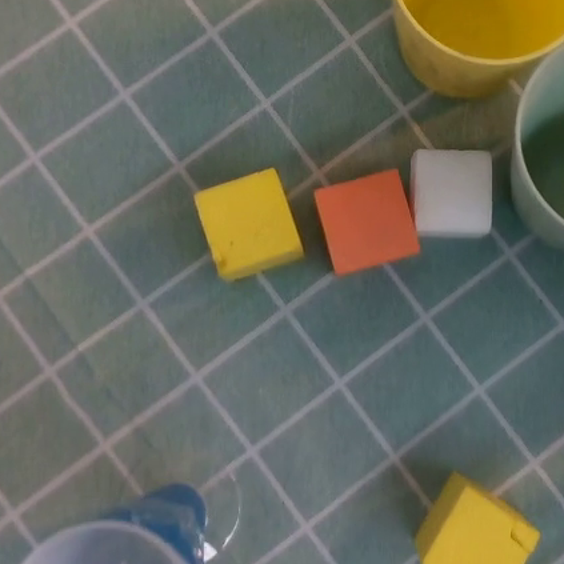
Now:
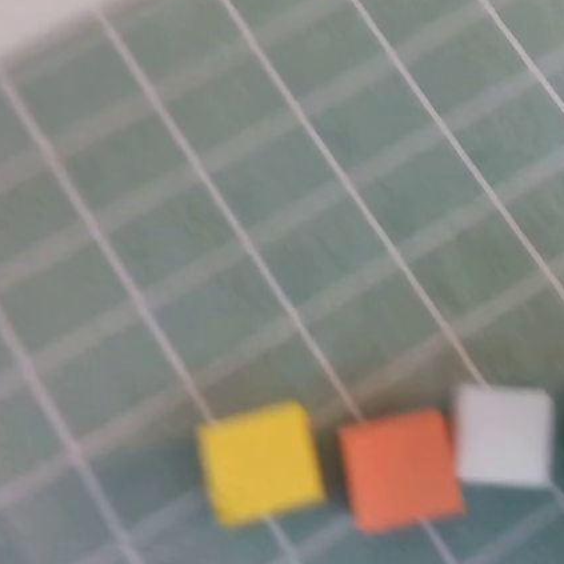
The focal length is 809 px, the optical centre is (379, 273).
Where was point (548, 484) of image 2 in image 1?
[489, 235]
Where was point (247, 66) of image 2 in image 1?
out of view
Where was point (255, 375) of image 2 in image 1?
[231, 156]
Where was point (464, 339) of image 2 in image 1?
[412, 111]
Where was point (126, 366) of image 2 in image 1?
[116, 154]
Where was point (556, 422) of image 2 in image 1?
[495, 182]
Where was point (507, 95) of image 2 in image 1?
out of view
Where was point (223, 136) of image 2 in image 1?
out of view
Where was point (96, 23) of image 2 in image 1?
out of view
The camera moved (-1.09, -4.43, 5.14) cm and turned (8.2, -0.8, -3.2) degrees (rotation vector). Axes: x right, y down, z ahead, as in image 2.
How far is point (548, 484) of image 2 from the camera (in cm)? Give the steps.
Match in image 1: (489, 235)
Lens distortion: small
Without the rotation = (489, 235) rotated by (-8.2, 0.8, 3.2) degrees = (500, 358)
Shift in y = 358 - 484 = -126 px
Pixels from centre = 358 - 273 = 85 px
Depth = (focal length * move down - pixels from centre * move ahead) / shift = (809 * (-4.43) - 85 * 5.14) / (-126) = (-3583.87 - 436.9) / (-126) = -4020.77 / (-126) = 31.9 cm
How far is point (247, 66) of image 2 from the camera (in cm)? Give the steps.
Match in image 1: out of view, so can't triangulate
Estimated depth ~ 36.4 cm
